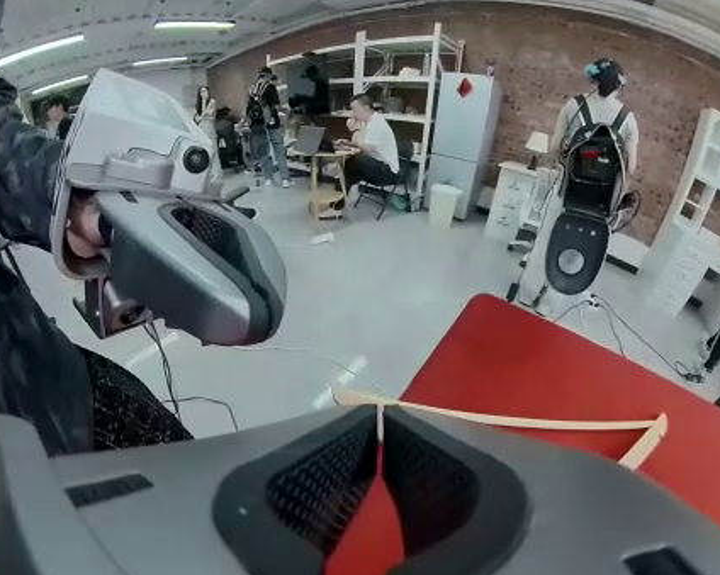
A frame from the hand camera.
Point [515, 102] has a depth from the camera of 226.6 centimetres.
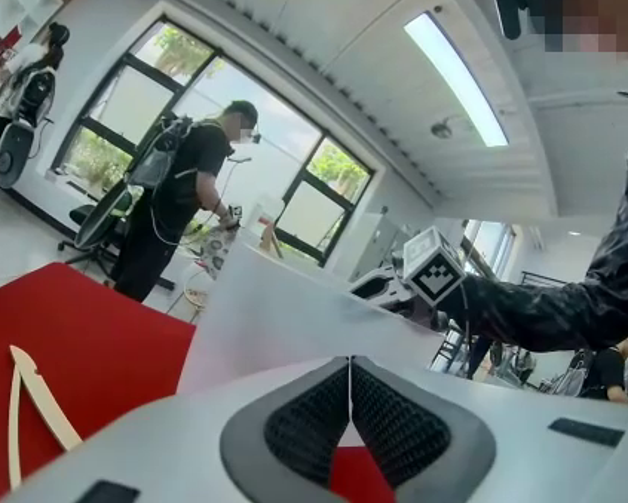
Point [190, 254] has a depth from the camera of 246.4 centimetres.
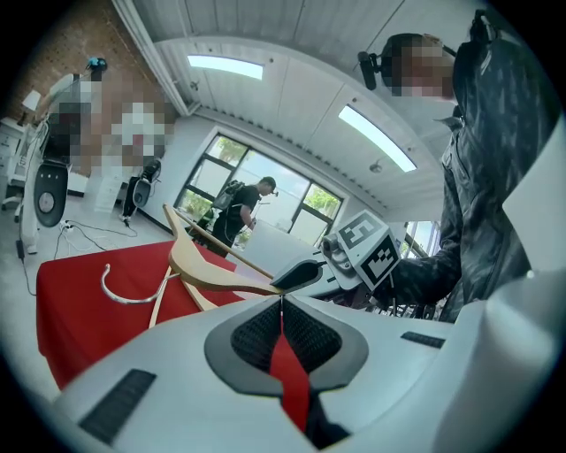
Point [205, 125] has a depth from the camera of 251.9 centimetres.
